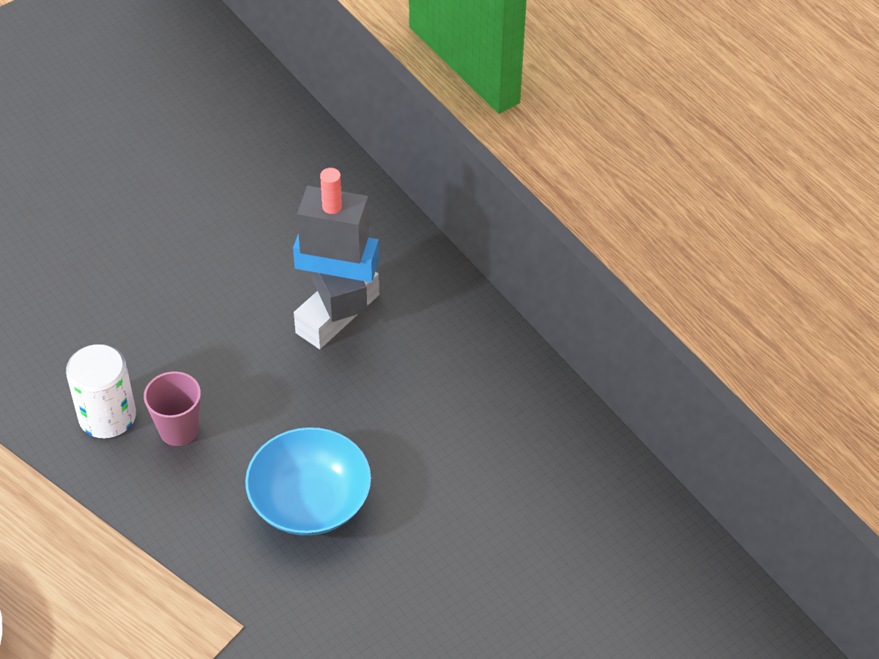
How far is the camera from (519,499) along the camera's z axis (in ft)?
7.397

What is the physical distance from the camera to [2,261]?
97.88 inches

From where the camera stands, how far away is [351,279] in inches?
92.28

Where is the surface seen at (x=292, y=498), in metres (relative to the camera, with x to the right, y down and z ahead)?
(-0.183, 0.211, 2.248)

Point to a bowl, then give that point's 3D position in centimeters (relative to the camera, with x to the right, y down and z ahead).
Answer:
[308,481], at (-16.5, 19.1, 226.4)

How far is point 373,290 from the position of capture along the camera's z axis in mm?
2434

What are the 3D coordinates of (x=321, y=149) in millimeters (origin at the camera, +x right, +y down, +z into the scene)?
(-172, -263, 2621)

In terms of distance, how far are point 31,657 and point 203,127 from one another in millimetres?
875

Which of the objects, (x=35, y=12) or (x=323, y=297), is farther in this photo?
(x=35, y=12)

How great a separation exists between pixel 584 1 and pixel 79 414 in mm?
2143

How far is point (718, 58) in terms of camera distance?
13.035 ft

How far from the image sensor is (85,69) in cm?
271.8

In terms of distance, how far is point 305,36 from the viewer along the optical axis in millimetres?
2605

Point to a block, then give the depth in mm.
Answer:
(333, 228), 2262 mm

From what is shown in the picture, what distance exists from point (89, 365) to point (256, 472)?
248 millimetres

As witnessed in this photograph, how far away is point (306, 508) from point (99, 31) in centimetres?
93.3

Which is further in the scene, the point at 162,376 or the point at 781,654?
the point at 162,376

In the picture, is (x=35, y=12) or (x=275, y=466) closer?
(x=275, y=466)

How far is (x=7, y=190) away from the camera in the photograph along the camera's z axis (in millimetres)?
2567
